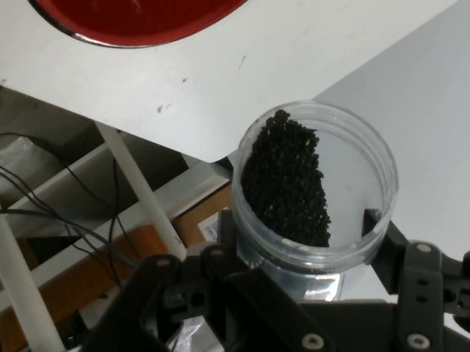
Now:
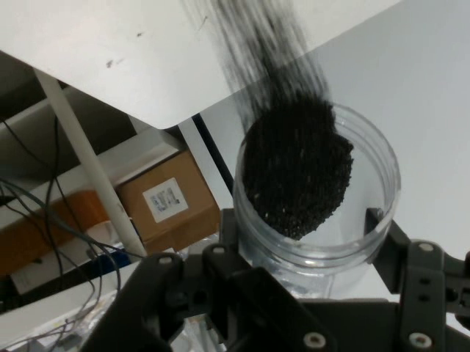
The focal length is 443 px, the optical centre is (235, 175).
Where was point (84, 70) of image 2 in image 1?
[137, 116]
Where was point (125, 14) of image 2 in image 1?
[169, 64]
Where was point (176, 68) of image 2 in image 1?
[219, 106]
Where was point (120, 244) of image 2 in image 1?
hidden
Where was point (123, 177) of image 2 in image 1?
[178, 210]
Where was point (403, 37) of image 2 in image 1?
[445, 51]
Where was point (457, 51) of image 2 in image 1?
out of view
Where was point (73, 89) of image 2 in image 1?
[127, 133]
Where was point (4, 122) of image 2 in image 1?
[68, 167]
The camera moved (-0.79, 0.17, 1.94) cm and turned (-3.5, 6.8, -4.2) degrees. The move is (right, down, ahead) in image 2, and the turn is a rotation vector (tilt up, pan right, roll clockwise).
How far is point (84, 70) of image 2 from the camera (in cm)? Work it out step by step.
Match in image 1: (137, 116)
Lens distortion: small
Corrected for the turn = (137, 116) rotated by (3.5, -6.8, 4.2) degrees = (85, 76)
Shift in y = 76 - 70 = 6 px, too small to triangulate
Depth: about 42.4 cm
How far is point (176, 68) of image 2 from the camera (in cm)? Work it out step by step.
Match in image 1: (219, 106)
Lens distortion: small
Corrected for the turn = (219, 106) rotated by (3.5, -6.8, 4.2) degrees = (172, 74)
Shift in y = 74 - 68 = 6 px, too small to triangulate
Depth: about 51.9 cm
